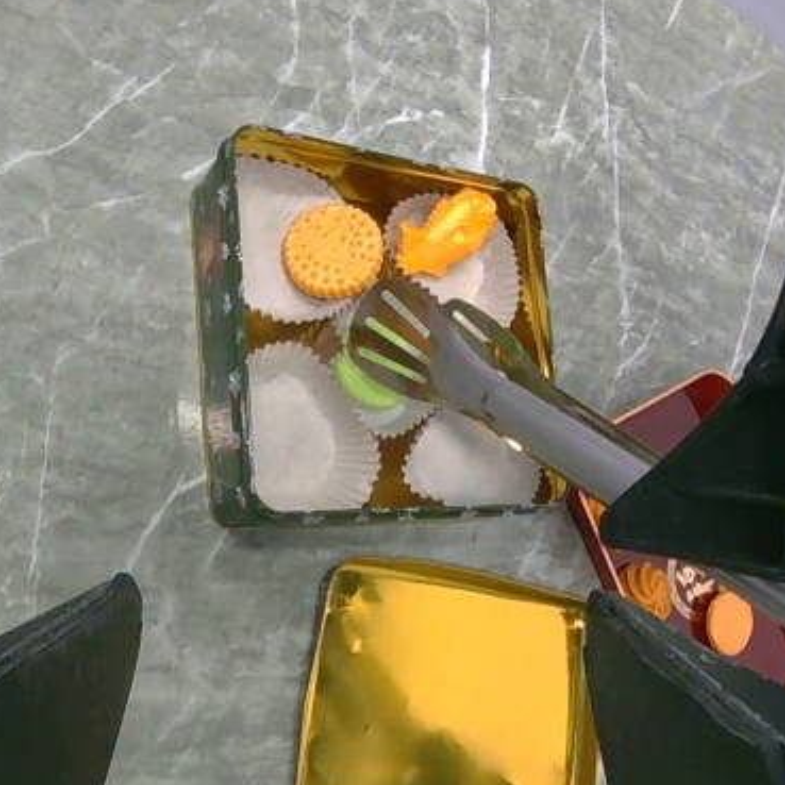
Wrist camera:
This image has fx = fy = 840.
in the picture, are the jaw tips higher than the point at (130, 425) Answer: No.
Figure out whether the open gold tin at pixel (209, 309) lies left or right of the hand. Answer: Hmm, left.
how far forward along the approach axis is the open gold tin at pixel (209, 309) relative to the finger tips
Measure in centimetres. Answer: Roughly 22.4 centimetres ahead of the tips.
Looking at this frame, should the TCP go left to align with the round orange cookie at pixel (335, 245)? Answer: yes
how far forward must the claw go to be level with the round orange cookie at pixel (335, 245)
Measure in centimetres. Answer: That'd be 26.9 centimetres.
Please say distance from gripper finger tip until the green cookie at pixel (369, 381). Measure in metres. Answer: 0.271 metres.
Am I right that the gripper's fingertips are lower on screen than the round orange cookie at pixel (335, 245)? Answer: Yes.
